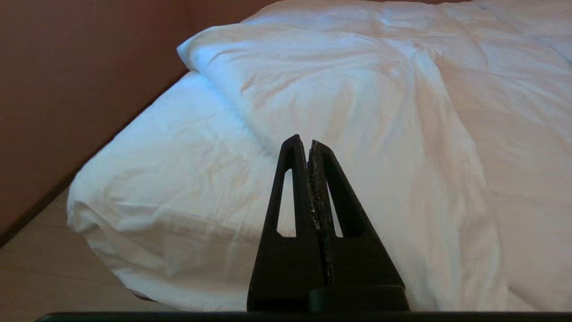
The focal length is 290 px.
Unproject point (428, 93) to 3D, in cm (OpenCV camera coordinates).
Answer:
(27.2, -13.2, 55.7)

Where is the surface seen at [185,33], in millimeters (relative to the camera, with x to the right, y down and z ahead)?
(-818, -1028, 2301)

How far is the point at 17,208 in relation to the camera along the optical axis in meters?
1.160

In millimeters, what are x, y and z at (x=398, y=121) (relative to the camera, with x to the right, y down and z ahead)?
(182, -66, 473)

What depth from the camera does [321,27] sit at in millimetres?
1208

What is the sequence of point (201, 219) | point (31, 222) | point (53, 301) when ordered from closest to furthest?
point (201, 219) → point (53, 301) → point (31, 222)

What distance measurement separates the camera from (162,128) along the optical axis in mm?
682

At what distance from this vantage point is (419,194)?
1.249 ft

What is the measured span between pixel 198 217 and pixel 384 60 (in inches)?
24.29

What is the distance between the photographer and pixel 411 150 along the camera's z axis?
41.6cm

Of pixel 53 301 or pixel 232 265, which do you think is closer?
pixel 232 265

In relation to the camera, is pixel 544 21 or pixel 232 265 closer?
pixel 232 265

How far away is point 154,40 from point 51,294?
1605 millimetres

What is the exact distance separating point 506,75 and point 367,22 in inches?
26.08

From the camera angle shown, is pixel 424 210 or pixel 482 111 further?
pixel 482 111

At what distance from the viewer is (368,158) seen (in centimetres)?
43.7

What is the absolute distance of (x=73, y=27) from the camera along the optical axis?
134.7 cm

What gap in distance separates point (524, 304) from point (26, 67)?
1666 millimetres

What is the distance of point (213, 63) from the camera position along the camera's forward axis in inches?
31.29

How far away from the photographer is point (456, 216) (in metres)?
0.363

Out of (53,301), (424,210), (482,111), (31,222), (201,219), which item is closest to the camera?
(424,210)

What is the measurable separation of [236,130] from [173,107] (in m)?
0.229

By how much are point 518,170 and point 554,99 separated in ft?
1.127
